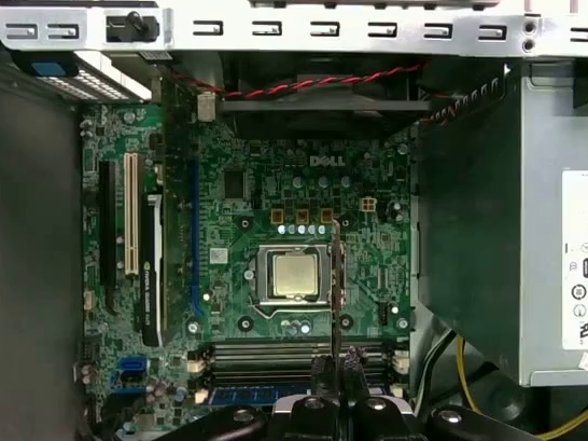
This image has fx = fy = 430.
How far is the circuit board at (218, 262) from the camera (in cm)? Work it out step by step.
Real span ≈ 24.3 cm
Edges: (83, 262), (410, 263)
Span in pixels = √((410 - 83)² + (263 - 262)²) = 327 px
Distance = focal length × real span / span in pixels = 430 × 24.3 / 327 = 32.0 cm
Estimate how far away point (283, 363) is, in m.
0.32
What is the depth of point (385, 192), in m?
0.32
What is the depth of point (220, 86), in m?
0.21
